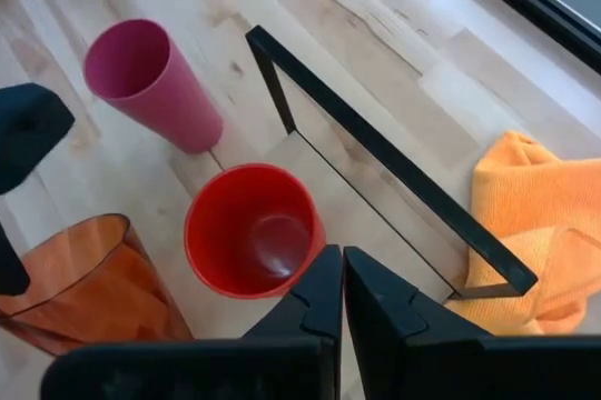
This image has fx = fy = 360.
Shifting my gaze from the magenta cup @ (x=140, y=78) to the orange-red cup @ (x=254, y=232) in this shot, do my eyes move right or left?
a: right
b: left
a
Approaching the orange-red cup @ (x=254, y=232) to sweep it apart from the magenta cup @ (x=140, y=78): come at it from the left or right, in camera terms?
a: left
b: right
a
